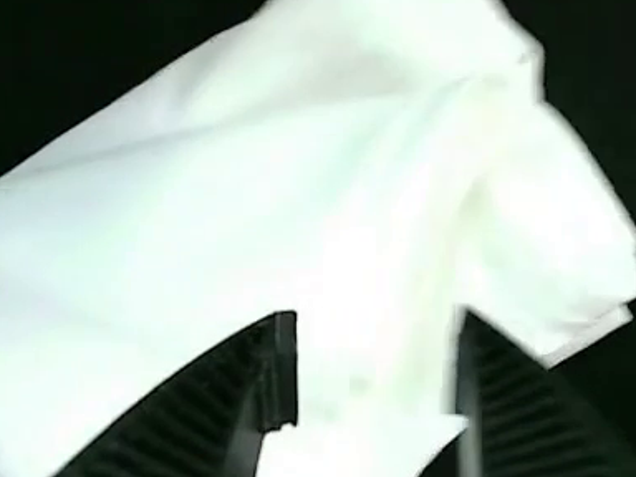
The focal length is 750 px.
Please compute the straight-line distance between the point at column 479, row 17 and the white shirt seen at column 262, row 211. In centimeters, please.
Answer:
7.5 centimetres
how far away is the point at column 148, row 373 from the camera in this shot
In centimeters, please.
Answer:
20.1 centimetres
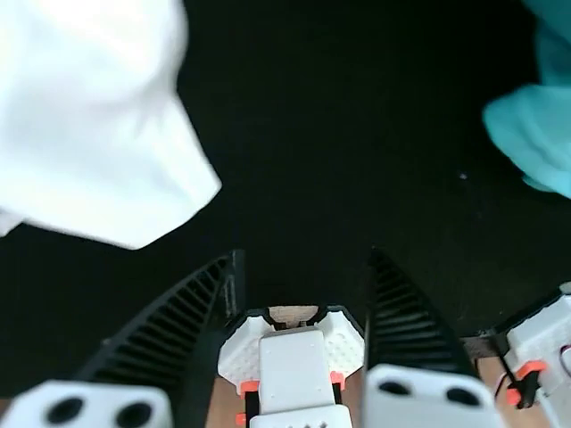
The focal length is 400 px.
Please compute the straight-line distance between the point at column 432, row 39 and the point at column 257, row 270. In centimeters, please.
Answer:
15.8 centimetres
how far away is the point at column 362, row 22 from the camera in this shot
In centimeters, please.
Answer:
16.9 centimetres
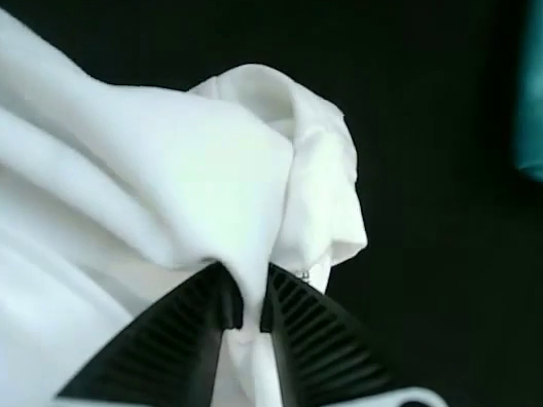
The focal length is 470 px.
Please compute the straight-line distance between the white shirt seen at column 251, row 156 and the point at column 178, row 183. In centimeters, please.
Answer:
2.4 centimetres
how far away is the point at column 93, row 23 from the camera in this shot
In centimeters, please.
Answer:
15.4 centimetres
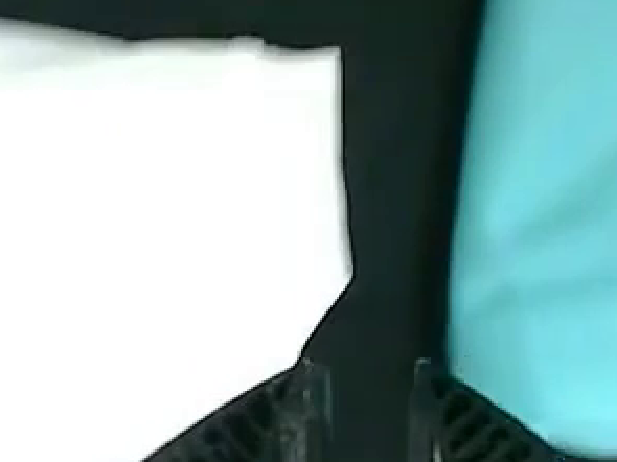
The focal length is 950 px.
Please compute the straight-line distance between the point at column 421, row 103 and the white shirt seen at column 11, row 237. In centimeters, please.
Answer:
11.0 centimetres
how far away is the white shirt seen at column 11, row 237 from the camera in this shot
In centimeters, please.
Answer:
24.4 centimetres
